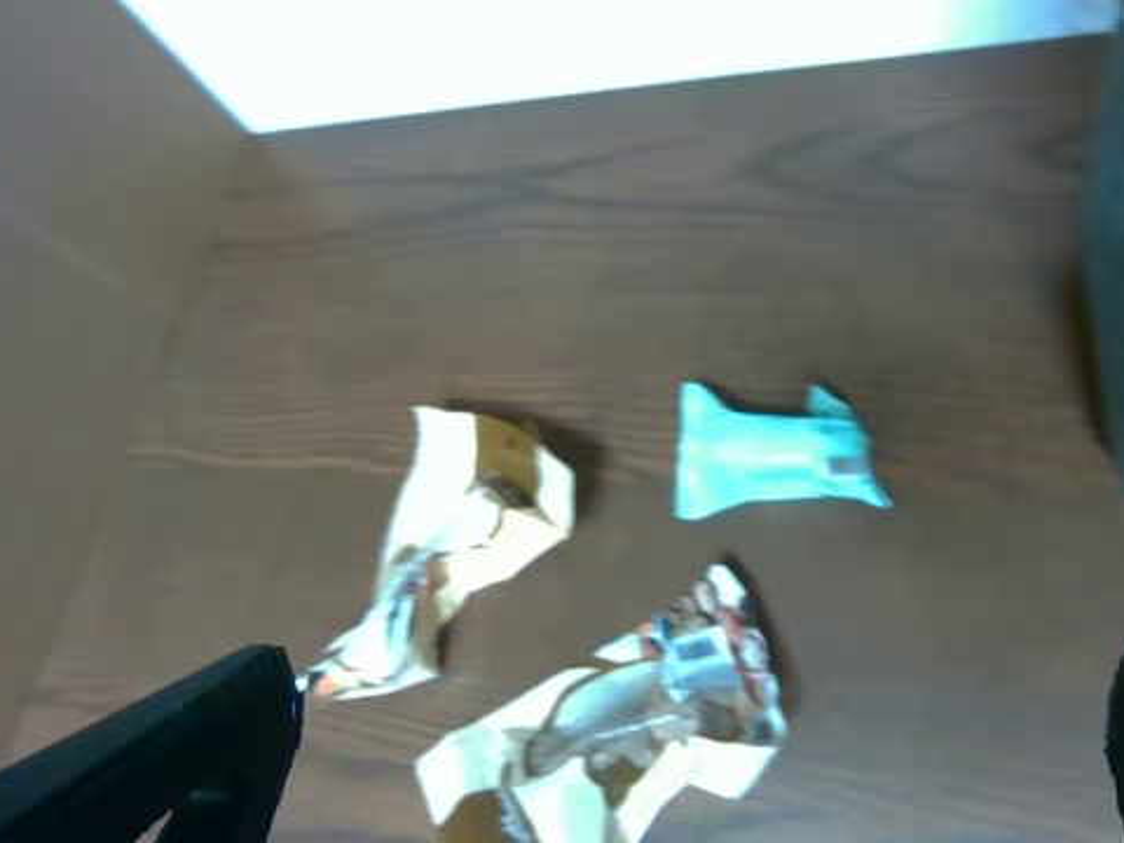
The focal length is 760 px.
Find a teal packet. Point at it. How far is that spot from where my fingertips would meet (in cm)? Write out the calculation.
Where the fingertips would meet: at (649, 691), depth ≈ 9.5 cm
Teal packet: at (752, 457), depth ≈ 44.6 cm
Ahead = object depth - fingertip depth = 44.6 - 9.5 = 35.1 cm
Right of the fingertips ≈ 5.7 cm
Down from the fingertips ≈ -1.3 cm
Distance = √(ahead² + right² + down²) = √(35.1² + 5.7² + (-1.3)²) = 35.6 cm
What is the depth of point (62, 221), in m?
0.584
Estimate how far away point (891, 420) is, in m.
0.476
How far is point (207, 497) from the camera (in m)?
0.594
